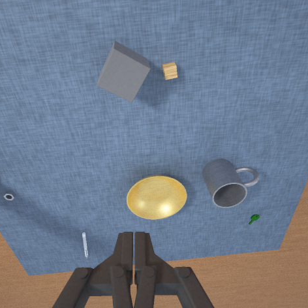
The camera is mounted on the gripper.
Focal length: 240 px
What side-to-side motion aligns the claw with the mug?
0.174m right
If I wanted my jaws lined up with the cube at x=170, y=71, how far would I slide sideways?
0.056m right
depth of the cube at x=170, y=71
0.389m
